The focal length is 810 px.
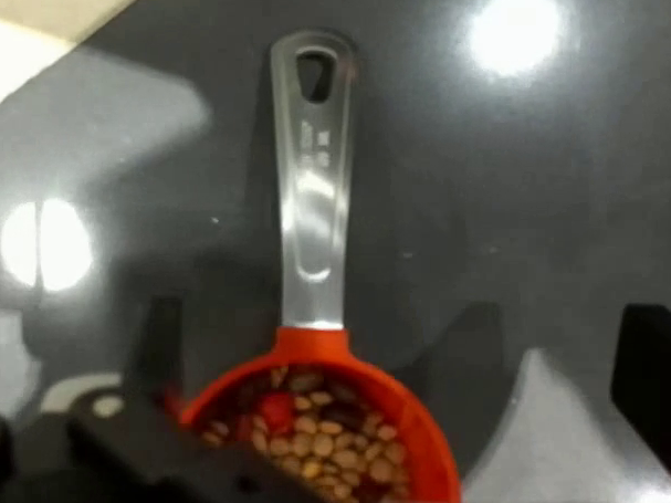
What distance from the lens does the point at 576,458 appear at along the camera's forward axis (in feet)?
0.70

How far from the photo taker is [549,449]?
212 millimetres

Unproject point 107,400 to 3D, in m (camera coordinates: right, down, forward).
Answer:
(-0.032, 0.021, 0.112)

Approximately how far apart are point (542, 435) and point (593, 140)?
7.4 centimetres

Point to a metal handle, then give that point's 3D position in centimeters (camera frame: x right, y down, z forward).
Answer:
(312,191), at (-0.6, -1.4, 18.8)

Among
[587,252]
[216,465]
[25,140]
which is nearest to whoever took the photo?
[216,465]

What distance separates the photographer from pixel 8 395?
0.19m

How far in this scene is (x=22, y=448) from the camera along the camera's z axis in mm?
109

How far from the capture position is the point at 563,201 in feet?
0.67

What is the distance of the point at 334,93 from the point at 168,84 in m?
0.04

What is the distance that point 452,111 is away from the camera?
200mm

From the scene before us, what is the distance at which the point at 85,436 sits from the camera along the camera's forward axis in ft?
0.35

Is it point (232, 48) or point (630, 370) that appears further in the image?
point (232, 48)

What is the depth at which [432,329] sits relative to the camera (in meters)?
0.20

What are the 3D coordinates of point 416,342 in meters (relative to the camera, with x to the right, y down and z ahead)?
(0.020, 0.022, 0.204)

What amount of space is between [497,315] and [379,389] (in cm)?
4.3

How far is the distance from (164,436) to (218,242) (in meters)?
0.09

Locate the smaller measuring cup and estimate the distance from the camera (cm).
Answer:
(308,368), 18.0 cm

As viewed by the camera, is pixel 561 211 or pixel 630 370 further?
pixel 561 211
